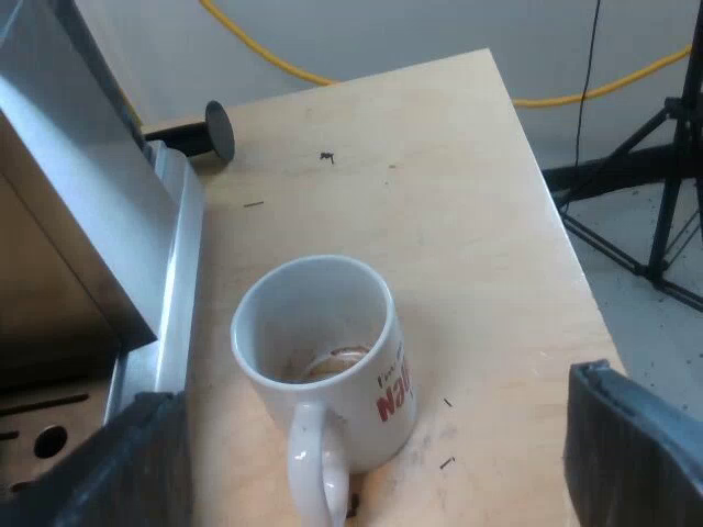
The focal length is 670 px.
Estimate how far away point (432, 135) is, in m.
0.551
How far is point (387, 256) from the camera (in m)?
0.475
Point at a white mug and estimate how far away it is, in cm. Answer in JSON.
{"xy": [319, 310], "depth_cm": 37.5}
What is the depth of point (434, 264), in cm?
46.2
